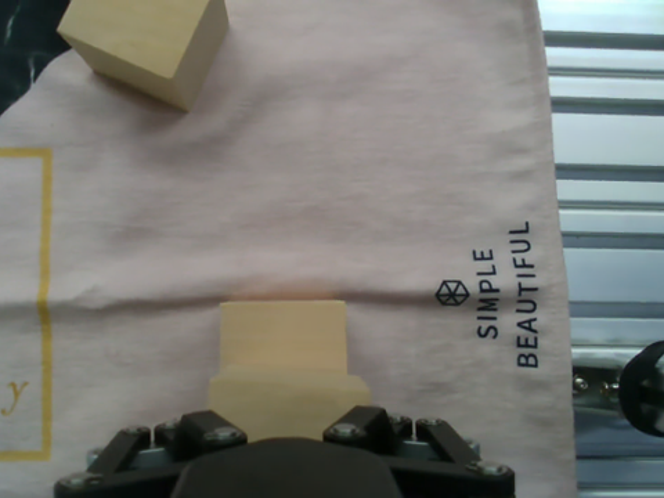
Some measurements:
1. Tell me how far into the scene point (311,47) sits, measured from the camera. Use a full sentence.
In this image, the depth of point (311,47) is roughly 14 inches.
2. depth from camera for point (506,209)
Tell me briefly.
The camera depth at point (506,209) is 14 inches.
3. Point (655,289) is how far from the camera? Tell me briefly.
The photo places point (655,289) at a depth of 15 inches.
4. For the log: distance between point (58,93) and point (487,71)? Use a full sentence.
The direct distance between point (58,93) and point (487,71) works out to 10 inches.
